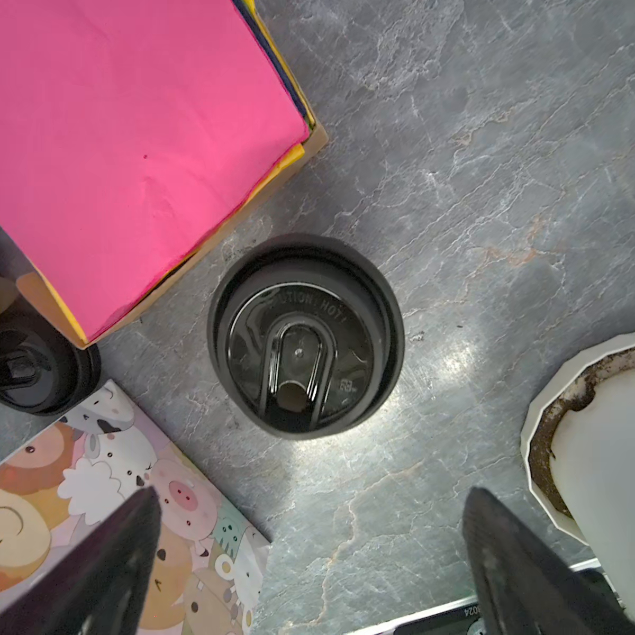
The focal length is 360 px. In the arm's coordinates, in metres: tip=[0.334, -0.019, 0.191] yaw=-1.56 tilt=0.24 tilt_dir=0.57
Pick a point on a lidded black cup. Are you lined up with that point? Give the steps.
Lidded black cup: at (306, 334)
Spot straight below the gripper: (327, 401)
Error right in the image ≈ -0.010 m
Error up in the image ≈ 0.027 m
Image right, in the arm's axes = (cos(yaw), sin(yaw)) = (cos(-1.56), sin(-1.56)) = (0.011, -1.000)
Image up, in the arm's axes = (-sin(yaw), cos(yaw)) = (1.000, 0.011)
Move = error right * image right + error up * image up = -0.010 * (0.011, -1.000) + 0.027 * (1.000, 0.011) = (0.027, 0.010) m
Goal = tip + move = (0.334, -0.019) + (0.027, 0.010) = (0.361, -0.009) m
Distance to move = sqrt(0.027^2 + 0.010^2) = 0.029 m
Lined up (within 0.02 m)? 0.029 >= 0.02, so no
